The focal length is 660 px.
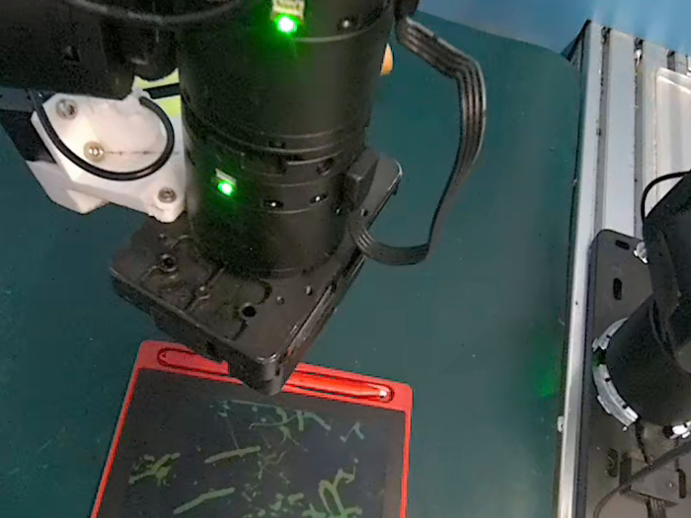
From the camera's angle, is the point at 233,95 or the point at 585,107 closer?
the point at 233,95

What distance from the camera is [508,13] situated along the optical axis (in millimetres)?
561

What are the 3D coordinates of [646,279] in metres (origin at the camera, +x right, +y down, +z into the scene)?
(0.193, 0.014, 0.408)

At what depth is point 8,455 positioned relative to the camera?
30.9 centimetres

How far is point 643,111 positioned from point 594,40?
73 mm

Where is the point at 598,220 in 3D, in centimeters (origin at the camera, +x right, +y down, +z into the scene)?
(17.3, -2.3, 43.6)

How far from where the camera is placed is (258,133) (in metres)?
0.179

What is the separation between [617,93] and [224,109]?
421 millimetres

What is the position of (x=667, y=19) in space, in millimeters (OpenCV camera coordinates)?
(268, -183, 534)

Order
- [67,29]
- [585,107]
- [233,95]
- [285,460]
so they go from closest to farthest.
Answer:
1. [67,29]
2. [233,95]
3. [285,460]
4. [585,107]

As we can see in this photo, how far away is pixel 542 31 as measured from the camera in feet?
1.858

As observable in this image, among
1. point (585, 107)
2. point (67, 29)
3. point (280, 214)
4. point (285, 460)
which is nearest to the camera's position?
point (67, 29)

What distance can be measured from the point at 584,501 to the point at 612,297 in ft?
0.402

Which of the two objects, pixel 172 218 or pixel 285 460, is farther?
pixel 285 460

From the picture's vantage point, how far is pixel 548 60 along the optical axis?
0.517m

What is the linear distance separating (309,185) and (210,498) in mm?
177

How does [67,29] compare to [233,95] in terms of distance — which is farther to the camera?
[233,95]

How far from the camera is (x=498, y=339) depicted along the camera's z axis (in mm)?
380

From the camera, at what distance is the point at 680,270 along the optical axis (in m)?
0.284

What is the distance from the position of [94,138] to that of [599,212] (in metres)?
0.335

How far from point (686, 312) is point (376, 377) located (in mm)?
158

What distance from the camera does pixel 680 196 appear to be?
295mm

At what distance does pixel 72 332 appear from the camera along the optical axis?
0.343 m
